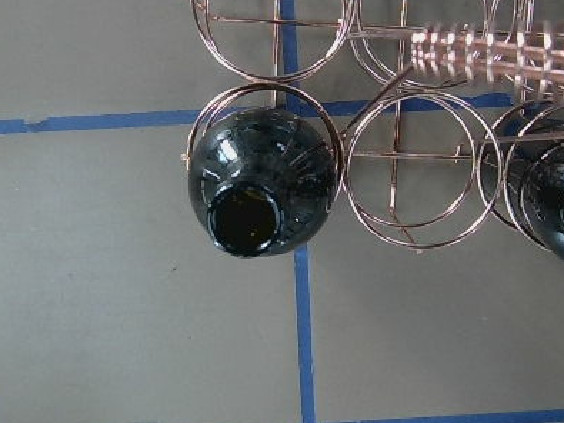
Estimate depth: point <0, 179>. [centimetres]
47.8 centimetres

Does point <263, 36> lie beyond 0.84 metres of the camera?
no

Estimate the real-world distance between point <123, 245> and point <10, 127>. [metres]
0.113 metres

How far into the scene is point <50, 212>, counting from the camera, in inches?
18.9 inches

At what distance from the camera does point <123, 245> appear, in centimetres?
48.3 centimetres

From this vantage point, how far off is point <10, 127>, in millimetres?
471 millimetres

